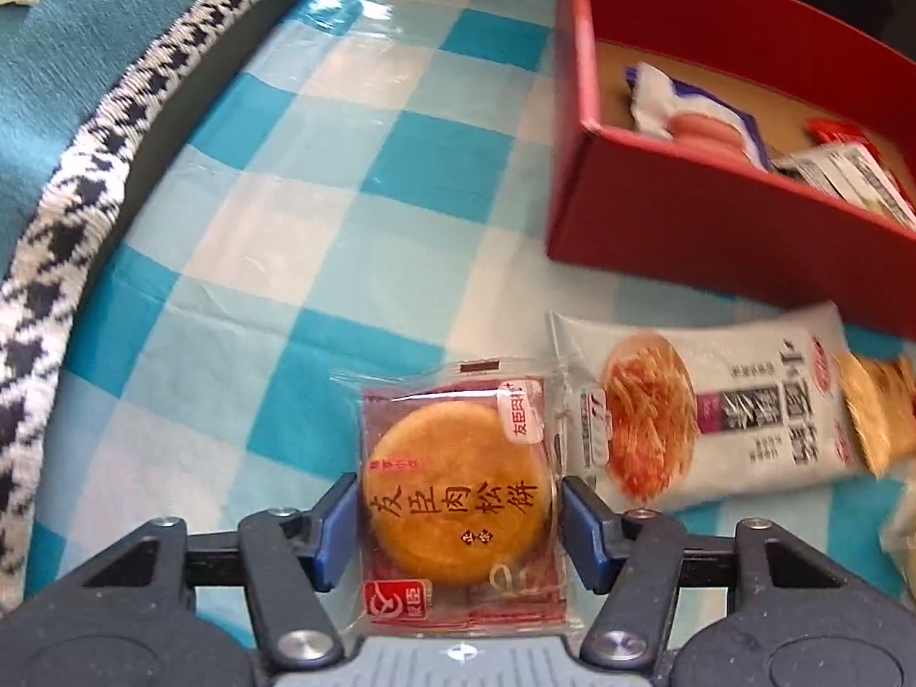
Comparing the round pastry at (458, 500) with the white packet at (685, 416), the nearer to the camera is the round pastry.
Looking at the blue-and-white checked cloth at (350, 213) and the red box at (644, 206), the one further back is the blue-and-white checked cloth.
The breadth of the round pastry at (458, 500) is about 5 centimetres.
